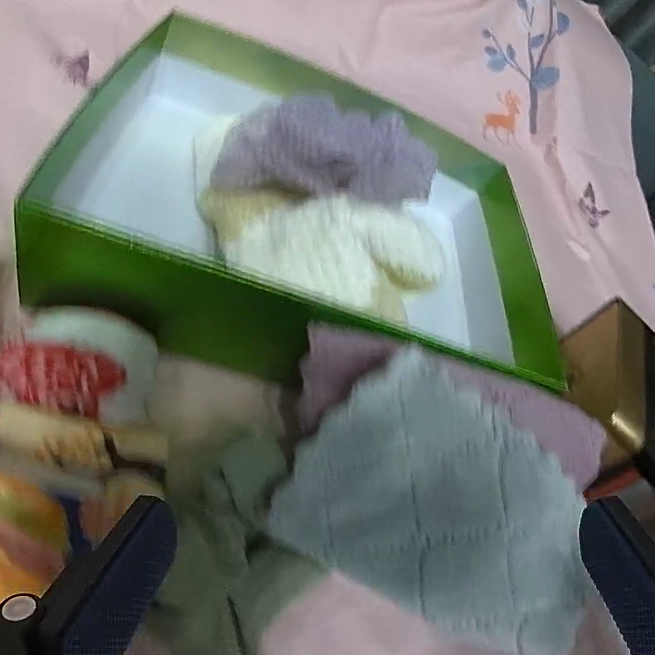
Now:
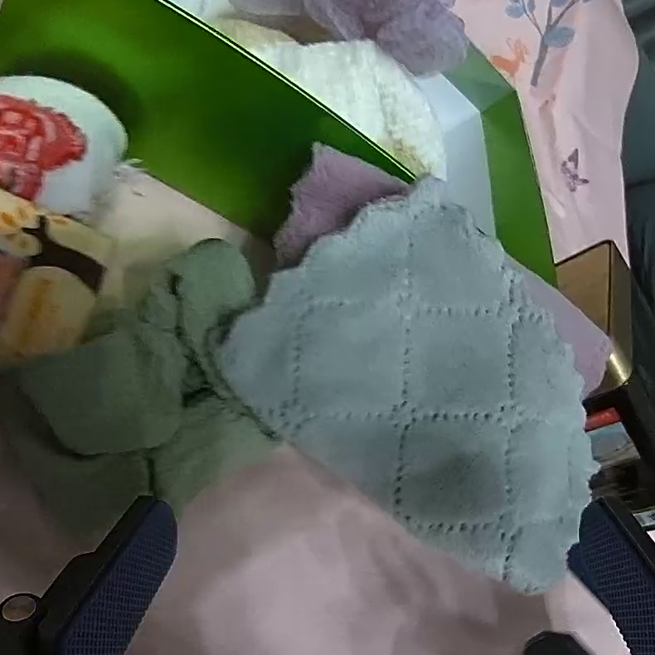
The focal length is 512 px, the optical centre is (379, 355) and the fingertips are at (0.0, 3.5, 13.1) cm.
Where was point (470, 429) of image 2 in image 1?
[474, 544]
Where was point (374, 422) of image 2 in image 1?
[397, 551]
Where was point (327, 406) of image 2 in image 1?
[358, 544]
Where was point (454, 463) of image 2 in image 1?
[465, 573]
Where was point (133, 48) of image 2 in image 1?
[138, 278]
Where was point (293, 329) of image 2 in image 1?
[321, 491]
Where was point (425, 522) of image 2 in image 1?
[448, 622]
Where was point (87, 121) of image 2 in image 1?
[120, 349]
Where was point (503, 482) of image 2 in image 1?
[507, 581]
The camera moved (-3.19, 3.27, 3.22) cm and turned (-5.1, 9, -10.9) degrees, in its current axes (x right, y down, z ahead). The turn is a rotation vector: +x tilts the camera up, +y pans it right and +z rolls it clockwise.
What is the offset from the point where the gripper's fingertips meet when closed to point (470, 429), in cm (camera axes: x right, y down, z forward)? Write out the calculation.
In image 1: (474, 544)
Lens distortion: small
Corrected for the turn = (474, 544) rotated by (5.1, -9, 10.9) degrees = (360, 498)
Disparity in x = 360 - 470 = -110 px
Pixels from centre = 360 - 379 = -19 px
Depth = (focal length × move right - pixels from centre × move ahead) / disparity = (512 × (-3.19) - (-19) × 3.22) / (-110) = (-1633.28 - (-61.18)) / (-110) = -1572.1 / (-110) = 14.3 cm
Right of the camera = (x - centre x) × depth / focal length = (470 - 379) × 14.3 / 512 = 2.5 cm
Down from the camera = (y - centre y) × depth / focal length = (429 - 355) × 14.3 / 512 = 2.1 cm
From the fingertips = (right, down, depth) - fingertips = (2.5, 2.1, 14.3) - (0.0, 3.5, 13.1) = (2.5, -1.4, 1.2) cm
Between the fingers? no
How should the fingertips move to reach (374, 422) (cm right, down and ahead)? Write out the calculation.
In image 1: (397, 551)
Lens distortion: small
Corrected for the turn = (397, 551) rotated by (5.1, -9, 10.9) degrees = (285, 495)
Disparity in x = 285 - 374 = -89 px
Pixels from centre = 285 - 379 = -94 px
Depth = (focal length × move right - pixels from centre × move ahead) / disparity = (512 × (-3.19) - (-94) × 3.22) / (-89) = (-1633.28 - (-302.68)) / (-89) = -1330.6 / (-89) = 15.0 cm
Right of the camera = (x - centre x) × depth / focal length = (374 - 379) × 15.0 / 512 = -0.1 cm
Down from the camera = (y - centre y) × depth / focal length = (422 - 355) × 15.0 / 512 = 2.0 cm
From the fingertips = (right, down, depth) - fingertips = (-0.1, 2.0, 15.0) - (0.0, 3.5, 13.1) = (-0.1, -1.5, 1.9) cm
Between the fingers? no
